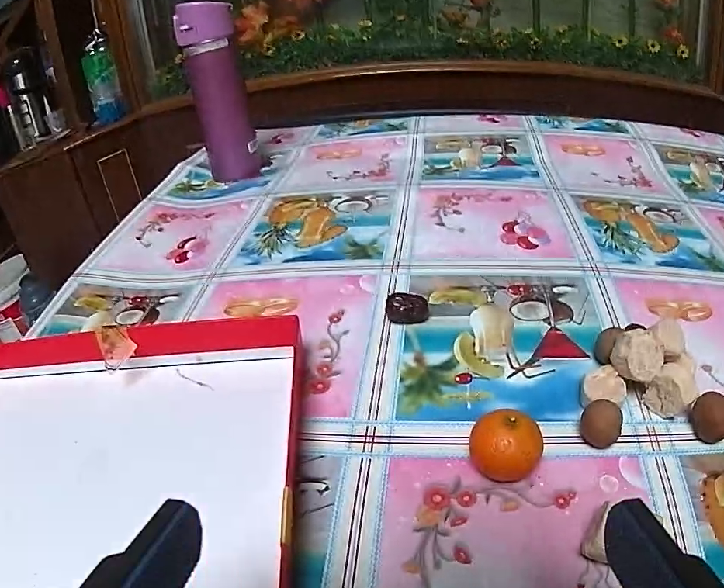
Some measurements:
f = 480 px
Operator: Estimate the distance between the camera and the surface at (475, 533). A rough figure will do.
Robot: about 0.18 meters
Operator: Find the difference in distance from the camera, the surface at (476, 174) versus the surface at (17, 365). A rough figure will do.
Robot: about 0.20 meters
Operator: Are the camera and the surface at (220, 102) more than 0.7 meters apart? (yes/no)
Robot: no
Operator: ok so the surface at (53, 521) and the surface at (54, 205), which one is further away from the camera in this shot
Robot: the surface at (54, 205)
